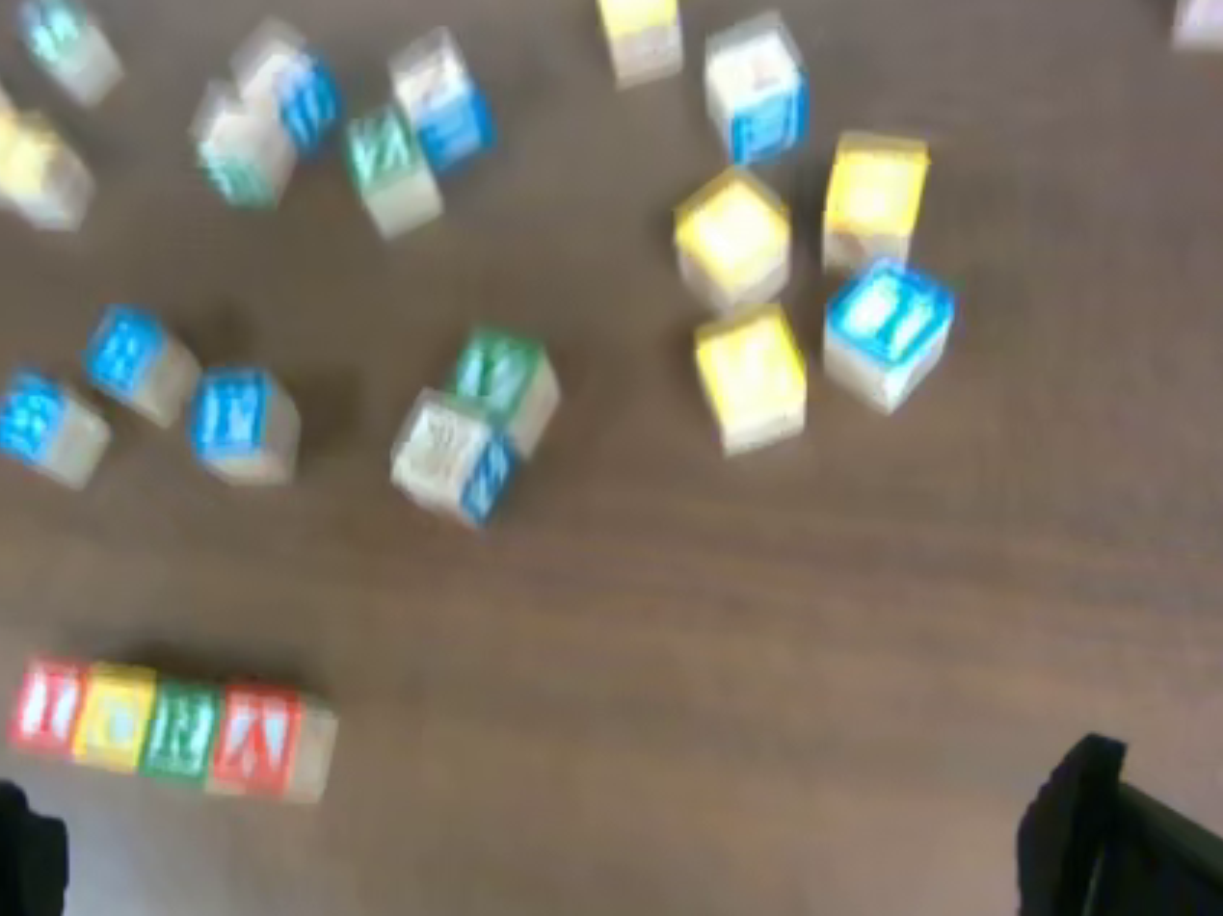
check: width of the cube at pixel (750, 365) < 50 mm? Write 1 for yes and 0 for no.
1
